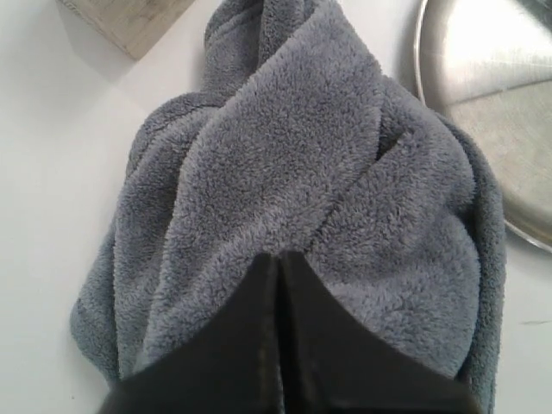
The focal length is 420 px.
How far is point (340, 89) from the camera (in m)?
0.209
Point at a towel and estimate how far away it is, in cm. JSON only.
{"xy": [302, 172], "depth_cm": 19.9}
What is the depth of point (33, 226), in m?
0.273
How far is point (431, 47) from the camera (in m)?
0.287
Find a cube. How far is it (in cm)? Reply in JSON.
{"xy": [130, 21], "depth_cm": 26.0}
